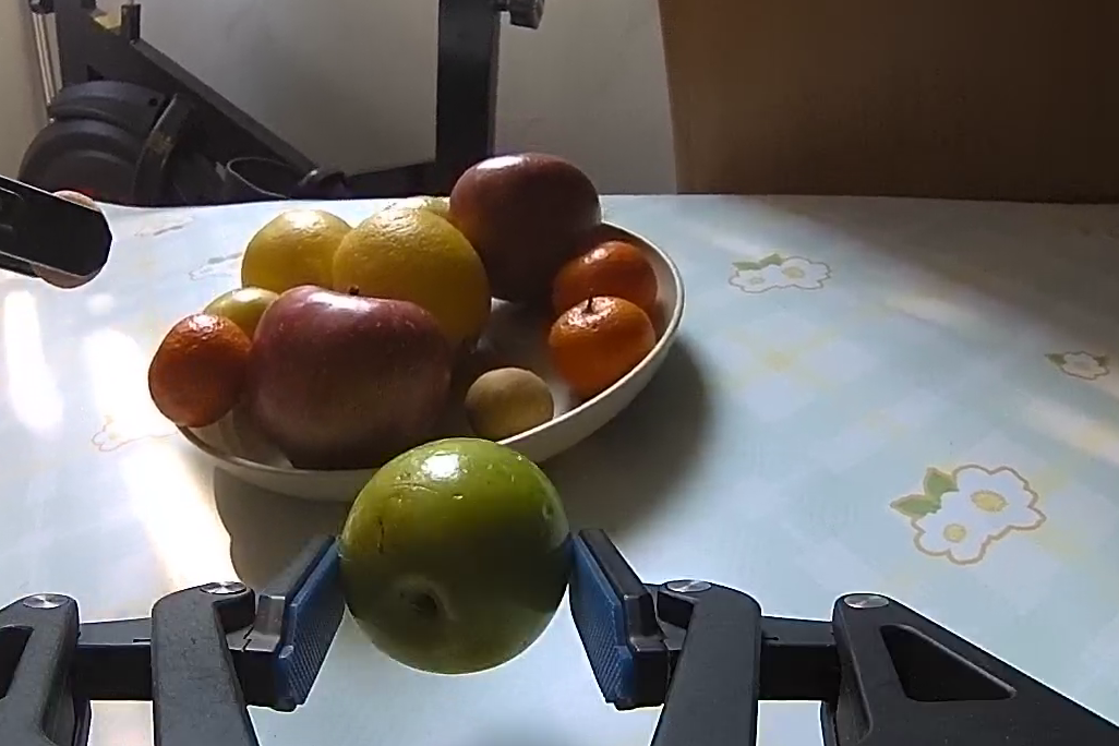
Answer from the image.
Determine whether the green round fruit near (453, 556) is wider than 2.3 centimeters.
Yep
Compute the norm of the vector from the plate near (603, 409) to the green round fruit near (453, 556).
12.8 centimeters
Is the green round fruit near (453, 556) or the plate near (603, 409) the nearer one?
The green round fruit
